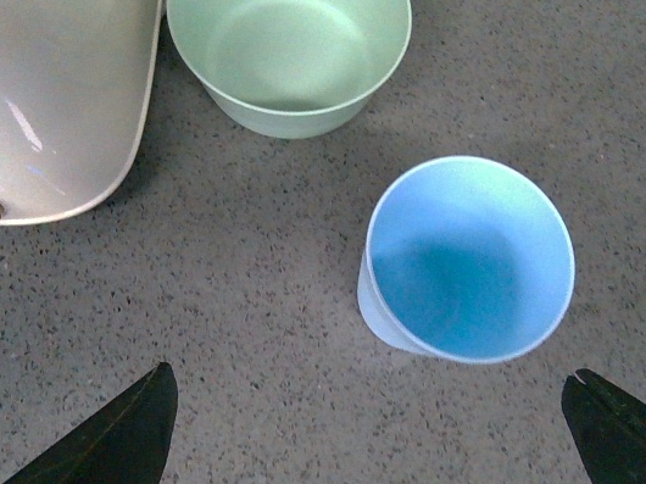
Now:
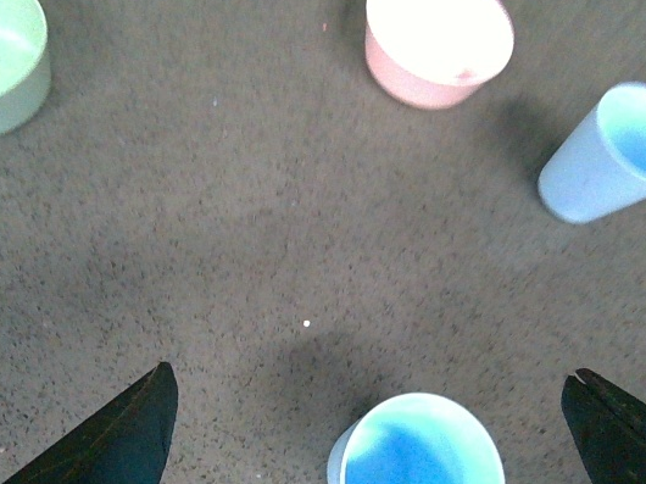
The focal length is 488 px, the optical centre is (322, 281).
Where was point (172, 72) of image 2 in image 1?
[506, 95]
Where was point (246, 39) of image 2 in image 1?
[599, 69]
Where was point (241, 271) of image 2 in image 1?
[549, 382]
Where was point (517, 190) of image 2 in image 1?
out of view
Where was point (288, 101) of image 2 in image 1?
[637, 165]
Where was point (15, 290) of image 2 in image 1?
[293, 337]
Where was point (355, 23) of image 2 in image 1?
out of view
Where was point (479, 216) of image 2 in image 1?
out of view
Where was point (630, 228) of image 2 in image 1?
out of view
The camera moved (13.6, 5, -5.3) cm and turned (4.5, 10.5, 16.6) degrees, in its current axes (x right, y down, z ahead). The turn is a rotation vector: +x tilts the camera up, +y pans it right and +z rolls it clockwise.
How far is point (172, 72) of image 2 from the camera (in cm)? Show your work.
Same point in image 1: (506, 95)
Lens distortion: small
Without the rotation = (506, 95) rotated by (-4.5, -10.5, -16.6) degrees = (357, 115)
Shift in x = 357 − 172 = 185 px
Pixels from centre = 357 − 322 = 35 px
Depth = (focal length × move right − pixels from centre × move ahead) ÷ shift = (488 × 13.6 − 35 × (-5.3)) ÷ 185 = (6636.8 − (-185.5)) ÷ 185 = 6822.3 ÷ 185 = 36.9 cm
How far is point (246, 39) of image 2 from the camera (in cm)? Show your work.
Same point in image 1: (599, 69)
Lens distortion: small
Without the rotation = (599, 69) rotated by (-4.5, -10.5, -16.6) degrees = (427, 75)
Shift in x = 427 − 246 = 181 px
Pixels from centre = 427 − 322 = 105 px
Depth = (focal length × move right − pixels from centre × move ahead) ÷ shift = (488 × 13.6 − 105 × (-5.3)) ÷ 181 = (6636.8 − (-556.5)) ÷ 181 = 7193.3 ÷ 181 = 39.7 cm
